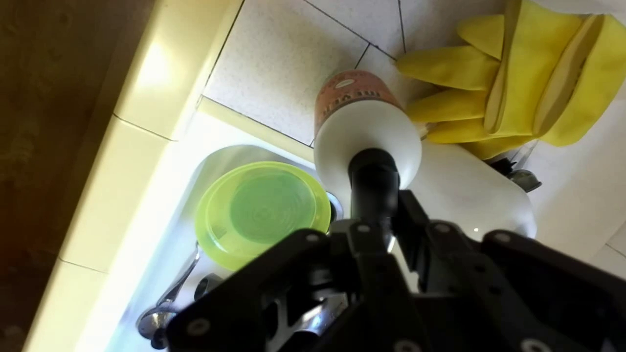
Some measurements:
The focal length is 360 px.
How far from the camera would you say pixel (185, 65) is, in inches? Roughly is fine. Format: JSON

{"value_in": 11}

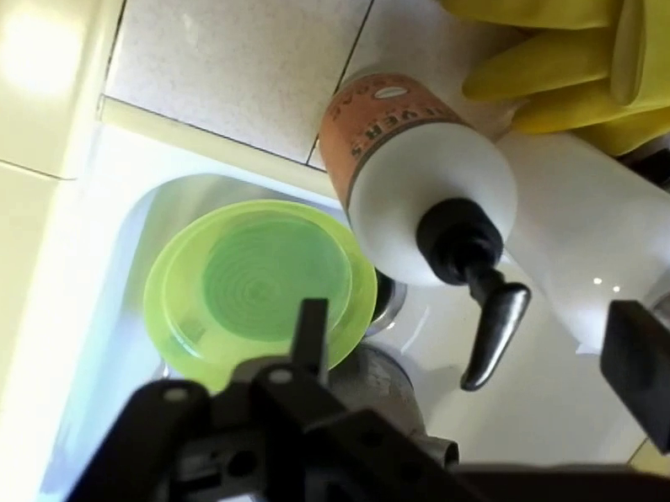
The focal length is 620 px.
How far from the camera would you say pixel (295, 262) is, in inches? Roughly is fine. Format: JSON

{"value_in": 20}

